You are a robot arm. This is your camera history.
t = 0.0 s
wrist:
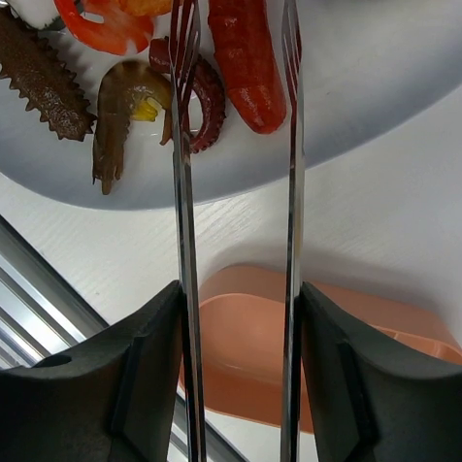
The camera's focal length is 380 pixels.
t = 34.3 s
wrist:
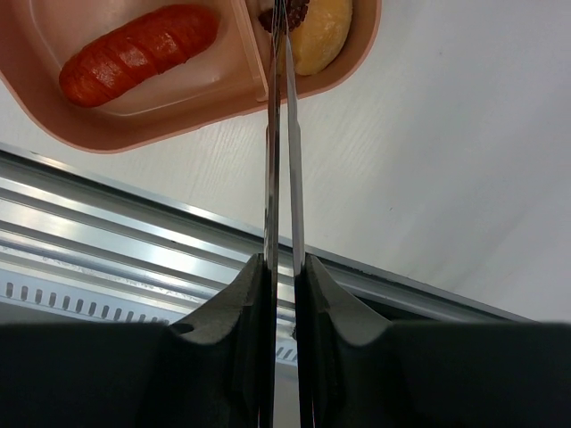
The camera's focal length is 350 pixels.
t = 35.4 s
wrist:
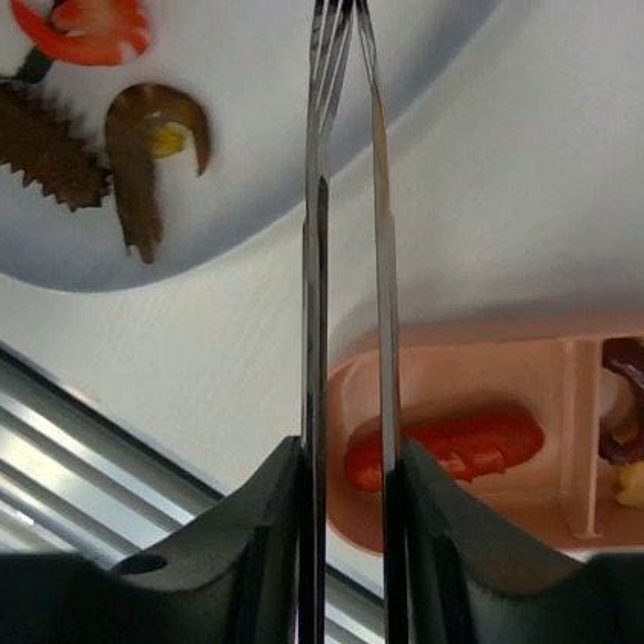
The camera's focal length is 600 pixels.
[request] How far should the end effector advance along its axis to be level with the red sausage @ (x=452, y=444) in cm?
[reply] 6.6 cm more.
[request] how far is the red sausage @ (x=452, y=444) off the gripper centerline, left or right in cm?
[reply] It's 4.4 cm to the right.
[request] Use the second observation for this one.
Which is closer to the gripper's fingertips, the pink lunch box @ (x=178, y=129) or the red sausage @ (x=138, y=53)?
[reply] The pink lunch box is the closer one.
